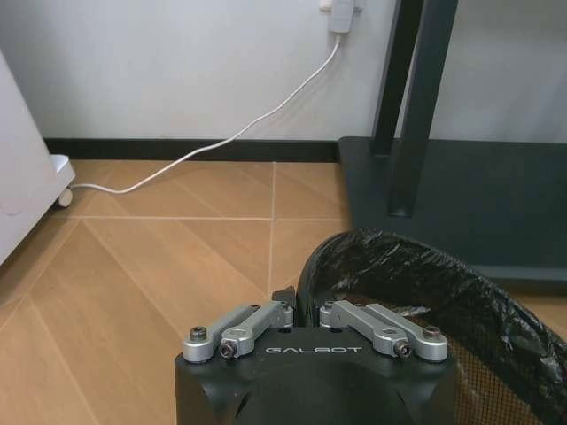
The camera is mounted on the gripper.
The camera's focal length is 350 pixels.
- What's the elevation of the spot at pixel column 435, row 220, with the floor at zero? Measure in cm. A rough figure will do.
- 9 cm
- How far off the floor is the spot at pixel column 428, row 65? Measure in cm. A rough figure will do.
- 33 cm
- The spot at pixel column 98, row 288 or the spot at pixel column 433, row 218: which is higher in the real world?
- the spot at pixel column 433, row 218
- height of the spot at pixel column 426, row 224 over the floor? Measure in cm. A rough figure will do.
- 9 cm
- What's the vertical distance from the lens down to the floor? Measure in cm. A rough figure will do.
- 47 cm
